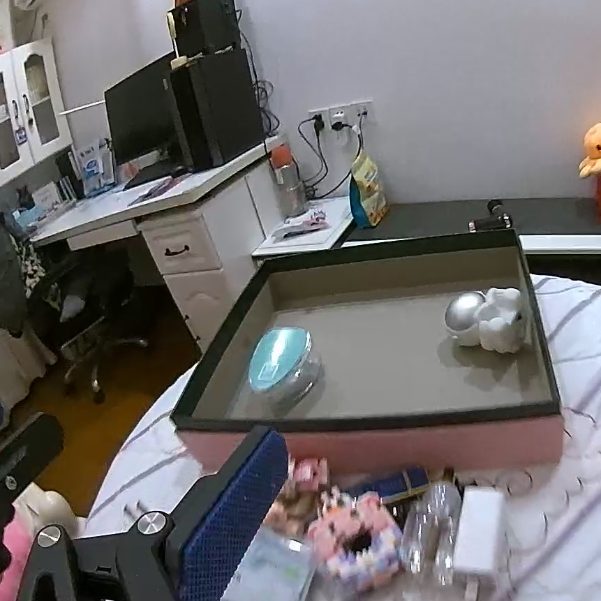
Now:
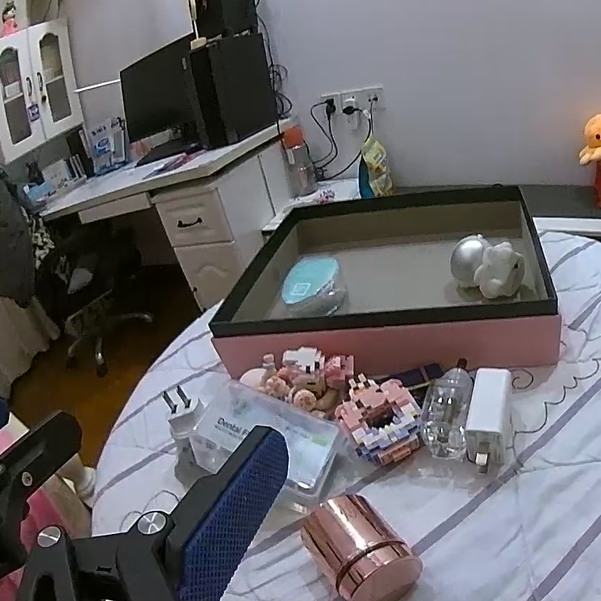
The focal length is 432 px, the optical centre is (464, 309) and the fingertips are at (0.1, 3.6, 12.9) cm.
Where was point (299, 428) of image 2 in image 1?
[270, 552]
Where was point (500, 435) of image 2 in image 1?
[492, 572]
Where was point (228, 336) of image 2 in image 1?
[191, 430]
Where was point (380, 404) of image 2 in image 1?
[356, 530]
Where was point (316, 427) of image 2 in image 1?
[287, 554]
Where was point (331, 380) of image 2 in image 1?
[303, 488]
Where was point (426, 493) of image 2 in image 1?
out of view
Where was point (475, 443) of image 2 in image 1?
[464, 579]
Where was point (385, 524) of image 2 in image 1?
out of view
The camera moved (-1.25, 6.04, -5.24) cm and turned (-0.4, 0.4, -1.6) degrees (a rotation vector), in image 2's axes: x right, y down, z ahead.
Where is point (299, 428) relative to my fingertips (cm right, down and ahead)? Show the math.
Match in image 1: (270, 552)
Lens distortion: too large to triangulate
Depth ≈ 25.0 cm
Right of the camera ≈ -10.4 cm
Down from the camera ≈ 7.4 cm
Offset = (right, down, depth) - fingertips = (-10.4, 7.4, 25.0) - (0.1, 3.6, 12.9) = (-10.5, 3.8, 12.1) cm
Between the fingers? no
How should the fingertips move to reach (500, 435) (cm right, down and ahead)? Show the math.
Match in image 1: (492, 572)
Lens distortion: too large to triangulate
Depth ≈ 24.3 cm
Right of the camera ≈ 2.1 cm
Down from the camera ≈ 7.3 cm
Offset = (right, down, depth) - fingertips = (2.1, 7.3, 24.3) - (0.1, 3.6, 12.9) = (2.0, 3.7, 11.4) cm
Between the fingers? no
